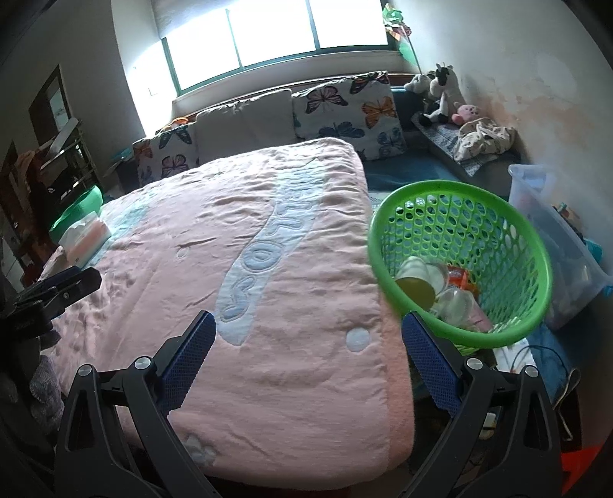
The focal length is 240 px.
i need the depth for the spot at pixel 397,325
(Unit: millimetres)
The camera is 199mm from the spot at pixel 397,325.
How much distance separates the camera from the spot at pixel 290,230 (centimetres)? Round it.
Close to 33cm.
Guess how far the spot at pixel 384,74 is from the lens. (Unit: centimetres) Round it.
That's 97cm.
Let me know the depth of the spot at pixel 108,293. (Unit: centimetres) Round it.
Roughly 30cm from the viewpoint.
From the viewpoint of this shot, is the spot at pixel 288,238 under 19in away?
Yes
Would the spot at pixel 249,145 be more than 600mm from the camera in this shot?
Yes
